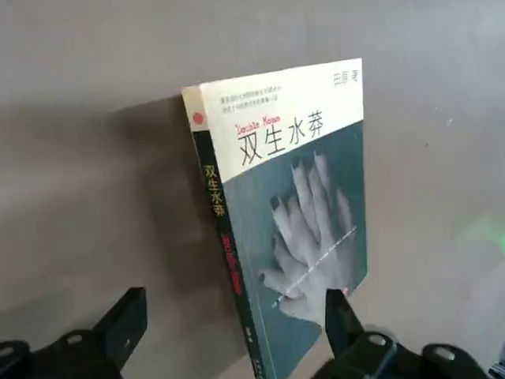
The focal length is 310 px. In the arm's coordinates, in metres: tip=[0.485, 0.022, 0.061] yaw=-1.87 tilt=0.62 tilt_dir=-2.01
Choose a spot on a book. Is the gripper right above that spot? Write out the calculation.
Book: at (292, 214)
Where the gripper would land: (189, 254)
Offset right in the picture ≈ 0.061 m
Offset up in the picture ≈ 0.025 m
Picture right, in the arm's axes = (cos(yaw), sin(yaw)) = (cos(-1.87), sin(-1.87)) = (-0.295, -0.956)
Picture up, in the arm's axes = (-sin(yaw), cos(yaw)) = (0.956, -0.295)
Move = offset right · picture right + offset up · picture up = 0.061 · (-0.295, -0.956) + 0.025 · (0.956, -0.295) = (0.006, -0.066) m
Goal = tip + move = (0.485, 0.022) + (0.006, -0.066) = (0.491, -0.044) m
Distance to move = √(0.006² + (-0.066)²) = 0.066 m
Lined up (within 0.02 m)? 0.066 ≥ 0.02, so no
